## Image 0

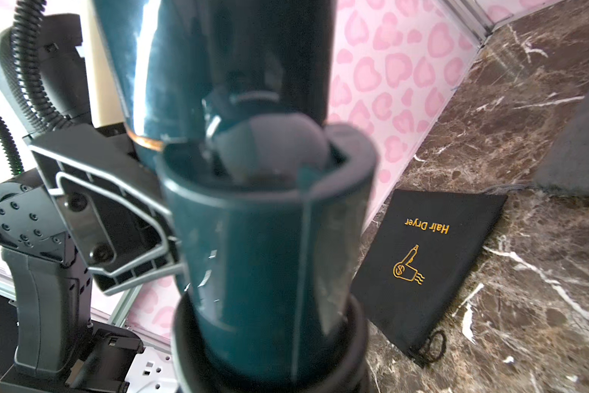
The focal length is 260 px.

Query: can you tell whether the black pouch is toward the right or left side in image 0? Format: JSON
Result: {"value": "right"}
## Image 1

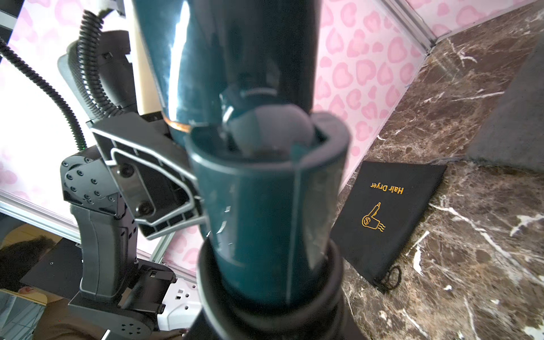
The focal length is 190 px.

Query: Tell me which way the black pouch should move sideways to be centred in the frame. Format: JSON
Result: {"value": "left"}
